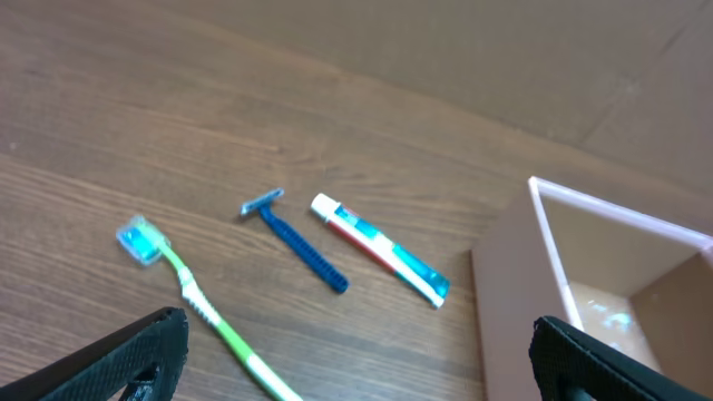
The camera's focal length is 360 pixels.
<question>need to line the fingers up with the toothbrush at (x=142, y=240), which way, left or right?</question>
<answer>left</answer>
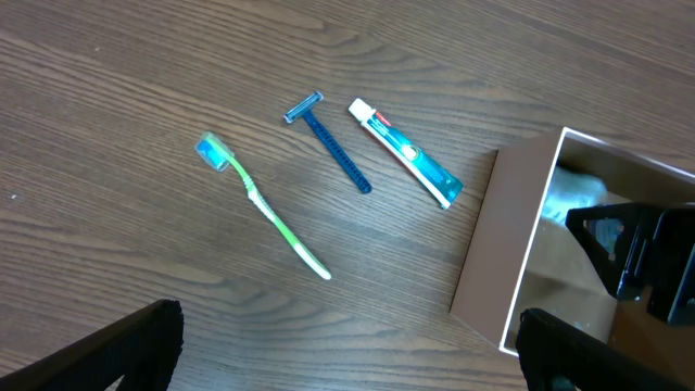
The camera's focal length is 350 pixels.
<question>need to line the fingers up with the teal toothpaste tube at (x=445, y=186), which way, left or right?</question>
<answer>right</answer>
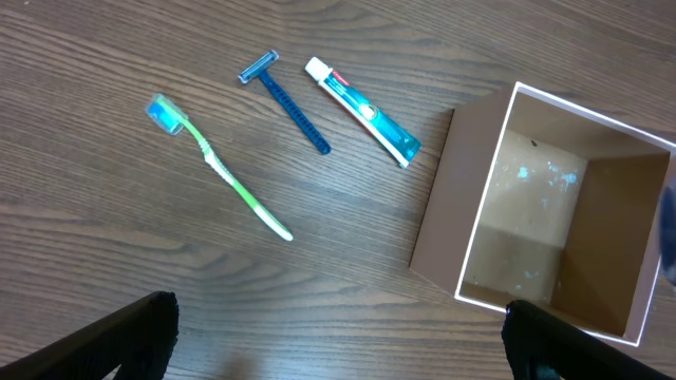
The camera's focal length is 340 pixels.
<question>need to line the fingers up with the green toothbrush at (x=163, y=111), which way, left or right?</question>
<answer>left</answer>
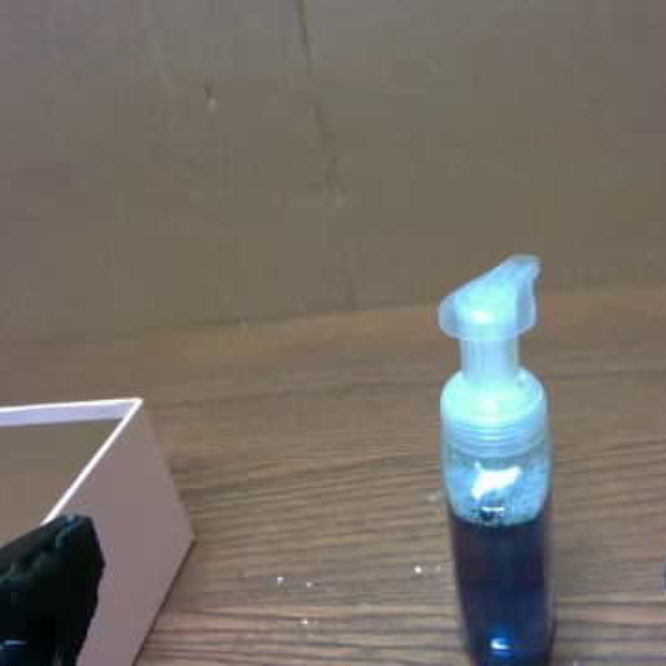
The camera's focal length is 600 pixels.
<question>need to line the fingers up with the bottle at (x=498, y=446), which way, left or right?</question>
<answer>right</answer>
